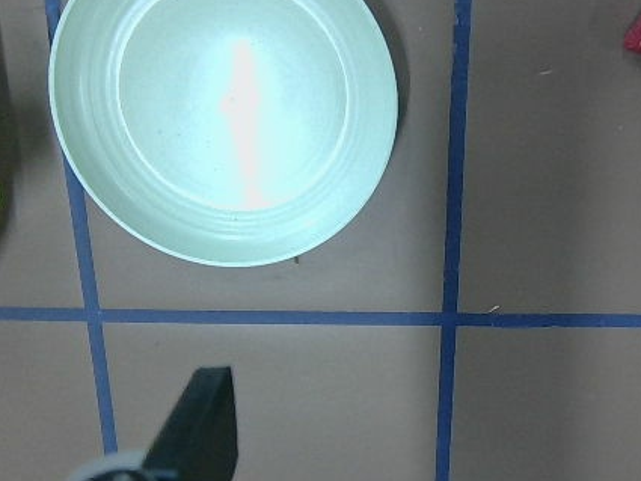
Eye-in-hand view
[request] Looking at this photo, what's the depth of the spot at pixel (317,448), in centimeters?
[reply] ~51.4 cm
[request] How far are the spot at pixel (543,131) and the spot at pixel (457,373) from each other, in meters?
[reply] ~0.175 m
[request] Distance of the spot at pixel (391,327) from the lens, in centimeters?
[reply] ~47.3 cm
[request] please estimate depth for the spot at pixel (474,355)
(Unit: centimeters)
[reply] ~47.4 cm
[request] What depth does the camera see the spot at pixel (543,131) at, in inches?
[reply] ~16.3 in
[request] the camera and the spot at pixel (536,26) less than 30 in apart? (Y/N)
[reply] Y
